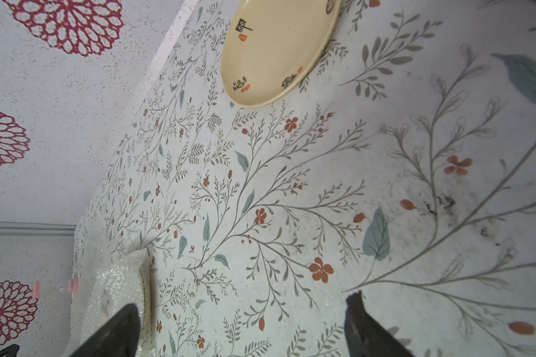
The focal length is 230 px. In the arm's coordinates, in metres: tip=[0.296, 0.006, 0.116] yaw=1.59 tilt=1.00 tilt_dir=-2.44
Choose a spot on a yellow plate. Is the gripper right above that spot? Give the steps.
Yellow plate: pixel (285, 19)
Where the gripper would land: (346, 290)
Gap right in the image ≈ -0.037 m
Gap up in the image ≈ 0.255 m
Image right, in the arm's axes = (cos(yaw), sin(yaw)) = (cos(1.59), sin(1.59)) = (-0.019, 1.000)
Image up, in the arm's axes = (-sin(yaw), cos(yaw)) = (-1.000, -0.019)
Move = gap right × image right + gap up × image up = -0.037 × (-0.019, 1.000) + 0.255 × (-1.000, -0.019) = (-0.254, -0.042) m
New position = tip + move = (0.296, 0.006) + (-0.254, -0.042) = (0.042, -0.036) m
Distance to move = √((-0.254)² + (-0.042)²) = 0.257 m
Lined up (within 0.02 m)? 0.257 ≥ 0.02, so no
